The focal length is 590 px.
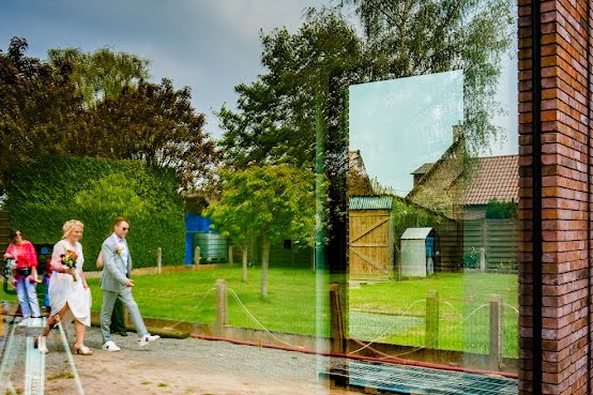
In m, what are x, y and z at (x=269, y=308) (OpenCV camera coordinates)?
(-0.26, 1.05, 5.52)

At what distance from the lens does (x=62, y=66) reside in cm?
255

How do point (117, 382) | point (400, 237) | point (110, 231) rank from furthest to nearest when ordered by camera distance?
point (400, 237)
point (117, 382)
point (110, 231)

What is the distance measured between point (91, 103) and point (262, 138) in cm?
158

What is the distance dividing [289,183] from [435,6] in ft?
5.12

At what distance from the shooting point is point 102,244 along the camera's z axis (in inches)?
124

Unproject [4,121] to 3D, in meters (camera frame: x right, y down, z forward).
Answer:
(-1.12, -0.29, 2.21)

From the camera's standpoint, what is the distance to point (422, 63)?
176 inches

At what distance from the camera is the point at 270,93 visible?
164 inches

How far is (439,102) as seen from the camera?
4.40 meters

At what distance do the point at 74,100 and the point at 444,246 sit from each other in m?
2.53

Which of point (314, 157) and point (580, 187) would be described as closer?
point (580, 187)

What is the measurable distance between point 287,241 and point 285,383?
154 cm

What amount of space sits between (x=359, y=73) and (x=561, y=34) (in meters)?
2.23

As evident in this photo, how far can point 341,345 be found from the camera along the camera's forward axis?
617 centimetres

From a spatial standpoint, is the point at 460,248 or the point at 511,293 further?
the point at 460,248

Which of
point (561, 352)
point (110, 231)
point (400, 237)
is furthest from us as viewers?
point (400, 237)

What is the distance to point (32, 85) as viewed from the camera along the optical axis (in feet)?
7.81

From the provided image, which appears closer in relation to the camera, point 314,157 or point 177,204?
point 177,204

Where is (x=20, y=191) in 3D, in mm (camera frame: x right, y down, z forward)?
(-1126, -28, 2332)

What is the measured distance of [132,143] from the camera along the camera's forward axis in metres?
2.93

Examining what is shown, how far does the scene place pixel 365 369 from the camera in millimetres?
5870

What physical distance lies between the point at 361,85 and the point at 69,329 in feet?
10.2
